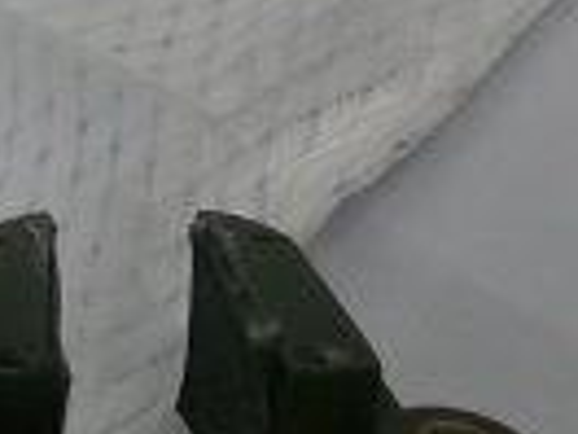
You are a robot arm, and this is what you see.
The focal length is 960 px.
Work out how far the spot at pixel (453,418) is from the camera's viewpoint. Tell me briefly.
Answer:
Estimated at 0.078 m.
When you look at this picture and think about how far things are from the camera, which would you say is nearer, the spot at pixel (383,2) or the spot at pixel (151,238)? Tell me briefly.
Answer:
The spot at pixel (151,238), it seems.
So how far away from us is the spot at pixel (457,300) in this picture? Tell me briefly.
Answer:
It's roughly 0.134 m from the lens.
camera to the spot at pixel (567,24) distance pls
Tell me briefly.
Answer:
Close to 0.154 m.
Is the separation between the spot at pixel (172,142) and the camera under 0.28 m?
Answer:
Yes.
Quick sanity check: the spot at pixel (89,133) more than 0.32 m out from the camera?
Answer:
No.
